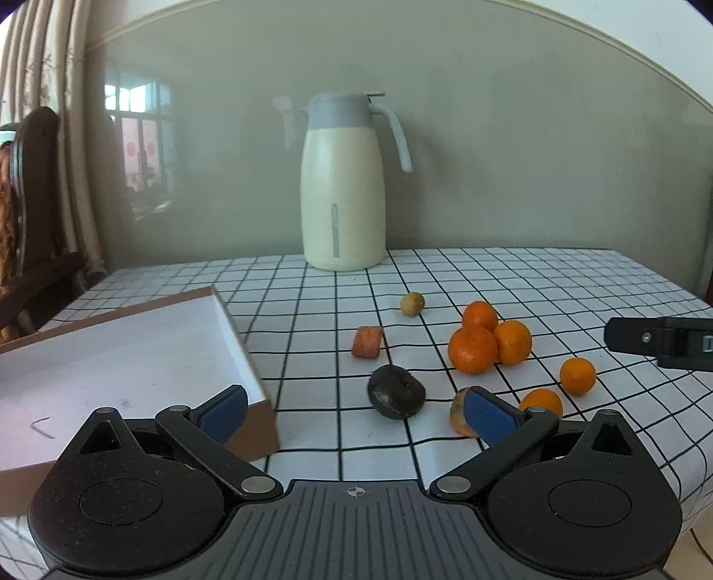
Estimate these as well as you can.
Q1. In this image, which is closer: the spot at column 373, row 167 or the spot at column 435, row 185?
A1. spot at column 373, row 167

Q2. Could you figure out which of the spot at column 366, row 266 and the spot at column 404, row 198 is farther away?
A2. spot at column 404, row 198

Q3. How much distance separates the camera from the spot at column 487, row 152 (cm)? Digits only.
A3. 55.4

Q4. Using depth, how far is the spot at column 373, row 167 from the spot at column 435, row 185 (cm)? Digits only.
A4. 17.5

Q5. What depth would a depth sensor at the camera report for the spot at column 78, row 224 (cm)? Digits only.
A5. 50.6

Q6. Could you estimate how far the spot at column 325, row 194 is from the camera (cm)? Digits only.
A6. 44.9

